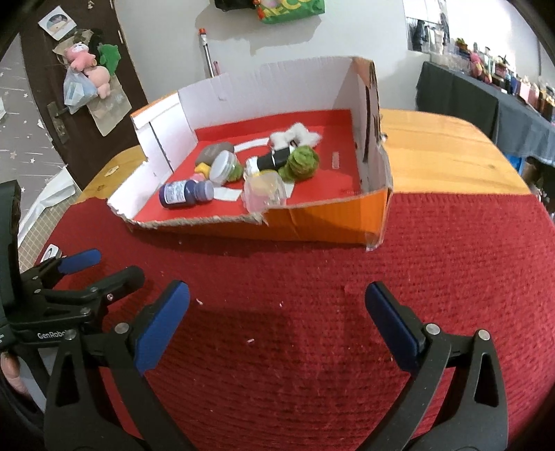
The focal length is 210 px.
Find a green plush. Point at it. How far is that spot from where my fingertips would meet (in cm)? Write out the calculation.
Where the fingertips would meet: at (277, 280), depth ≈ 12.9 cm
Green plush: at (303, 162), depth ≈ 18.5 cm
Forward = object depth − fingertip depth = 18.5 − 12.9 = 5.6 cm
Right of the fingertips ≈ 2.4 cm
Down from the fingertips ≈ -9.0 cm
Distance = √(forward² + right² + down²) = √(5.6² + 2.4² + (-9.0)²) = 10.9 cm
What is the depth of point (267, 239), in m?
0.171
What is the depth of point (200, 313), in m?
0.139
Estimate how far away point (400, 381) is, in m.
0.081
